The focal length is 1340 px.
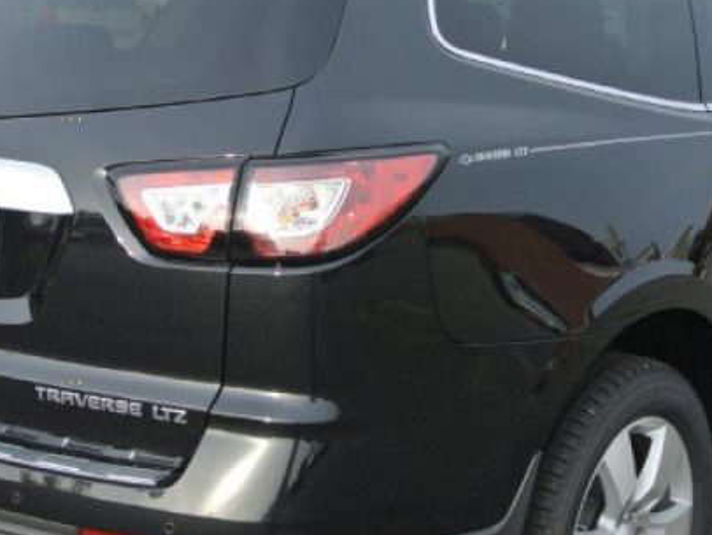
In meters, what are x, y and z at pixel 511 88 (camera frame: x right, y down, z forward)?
(0.32, -0.37, 2.78)

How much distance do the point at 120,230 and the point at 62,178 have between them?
6.4 inches

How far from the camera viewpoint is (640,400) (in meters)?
2.97

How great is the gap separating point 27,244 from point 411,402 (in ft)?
2.62

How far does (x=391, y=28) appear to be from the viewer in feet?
8.61

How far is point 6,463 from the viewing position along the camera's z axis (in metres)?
2.61

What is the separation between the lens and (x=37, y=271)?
2591 millimetres

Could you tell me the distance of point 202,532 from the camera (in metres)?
2.43

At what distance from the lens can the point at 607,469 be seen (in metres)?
2.95

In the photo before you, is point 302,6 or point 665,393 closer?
point 302,6

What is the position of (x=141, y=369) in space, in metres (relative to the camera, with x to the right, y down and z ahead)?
(-0.40, 0.19, 2.51)

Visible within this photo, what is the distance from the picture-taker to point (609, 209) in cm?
287

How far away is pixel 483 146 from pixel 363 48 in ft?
0.99

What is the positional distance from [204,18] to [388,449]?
2.99 feet

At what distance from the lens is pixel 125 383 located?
2511 millimetres

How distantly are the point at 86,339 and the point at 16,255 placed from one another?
0.23m

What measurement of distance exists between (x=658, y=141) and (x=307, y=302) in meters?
1.11

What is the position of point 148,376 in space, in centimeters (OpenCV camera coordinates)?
(-39, 20, 250)

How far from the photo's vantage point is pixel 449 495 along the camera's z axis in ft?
8.50

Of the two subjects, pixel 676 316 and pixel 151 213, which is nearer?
pixel 151 213

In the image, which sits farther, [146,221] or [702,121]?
[702,121]
